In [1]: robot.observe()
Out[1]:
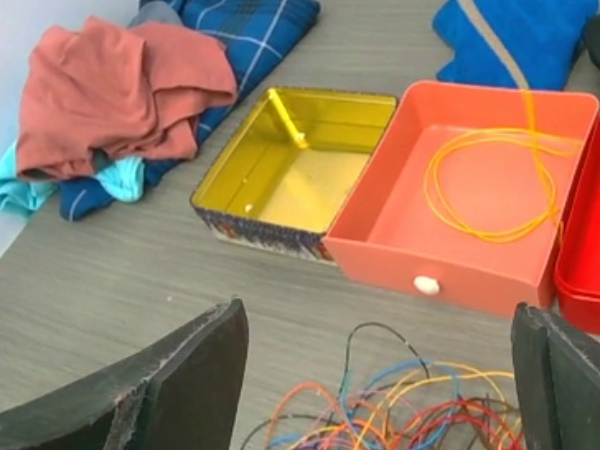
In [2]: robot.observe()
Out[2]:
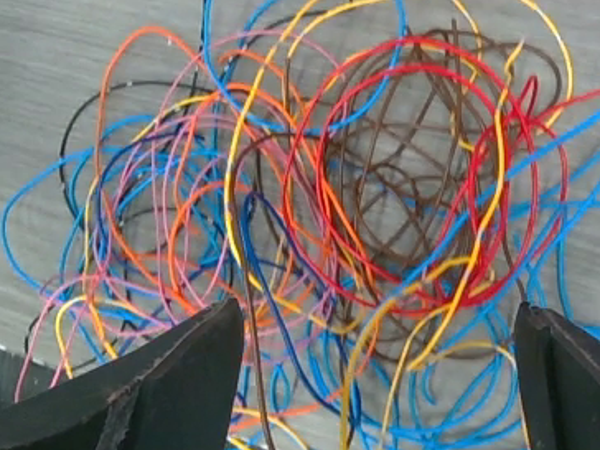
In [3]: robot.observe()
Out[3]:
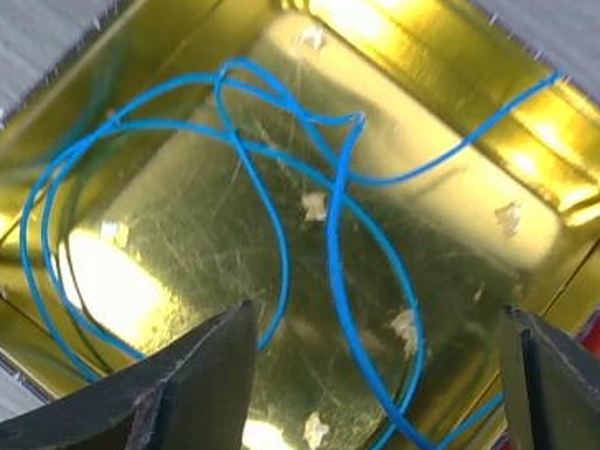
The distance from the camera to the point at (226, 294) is 0.238 m.
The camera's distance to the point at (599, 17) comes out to 0.250 m.
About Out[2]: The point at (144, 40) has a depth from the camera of 0.340 m.
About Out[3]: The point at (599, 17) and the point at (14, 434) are 0.255 m apart.
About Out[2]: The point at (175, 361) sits 0.107 m from the camera.
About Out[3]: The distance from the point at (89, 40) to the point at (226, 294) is 0.094 m.
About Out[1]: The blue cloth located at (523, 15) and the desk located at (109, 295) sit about 0.514 m from each other.
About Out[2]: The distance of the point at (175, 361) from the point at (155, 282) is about 0.223 m.
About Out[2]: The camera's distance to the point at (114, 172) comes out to 0.339 m.
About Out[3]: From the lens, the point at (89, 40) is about 0.199 m away.
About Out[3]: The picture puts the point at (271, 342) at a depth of 0.235 m.
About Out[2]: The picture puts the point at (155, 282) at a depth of 0.325 m.
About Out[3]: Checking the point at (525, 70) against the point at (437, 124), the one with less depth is the point at (525, 70).
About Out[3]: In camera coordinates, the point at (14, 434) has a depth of 0.077 m.
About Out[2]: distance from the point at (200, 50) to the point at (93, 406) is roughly 0.248 m
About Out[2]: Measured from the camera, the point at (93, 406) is 0.088 m away.
